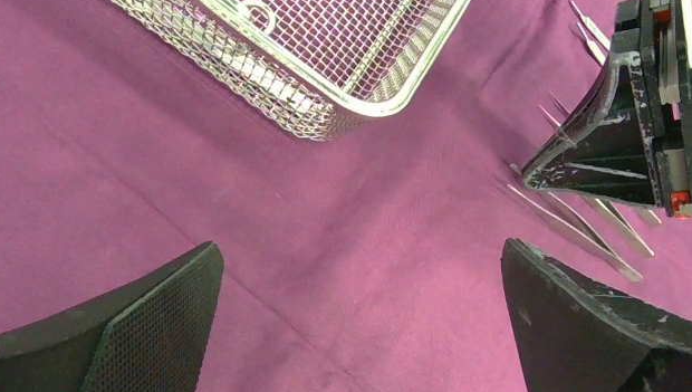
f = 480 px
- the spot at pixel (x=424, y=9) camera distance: 317 millimeters
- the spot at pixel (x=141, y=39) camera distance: 242 millimeters
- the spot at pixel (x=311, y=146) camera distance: 265 millimeters
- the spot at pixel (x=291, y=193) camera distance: 255 millimeters
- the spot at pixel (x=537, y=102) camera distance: 340 millimeters
